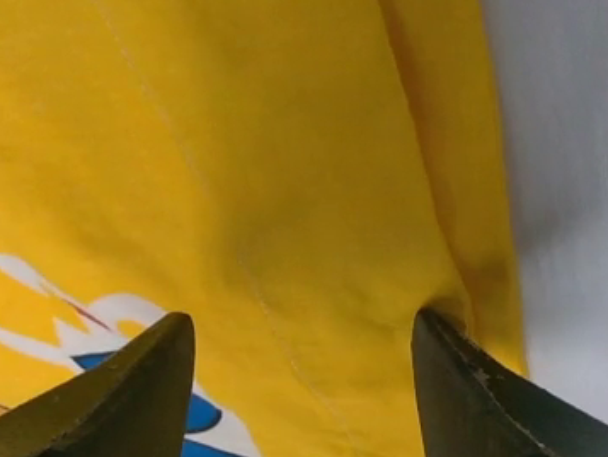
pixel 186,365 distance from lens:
14 centimetres
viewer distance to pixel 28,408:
9 centimetres
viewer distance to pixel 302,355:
17 centimetres
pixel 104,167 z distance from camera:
14 centimetres
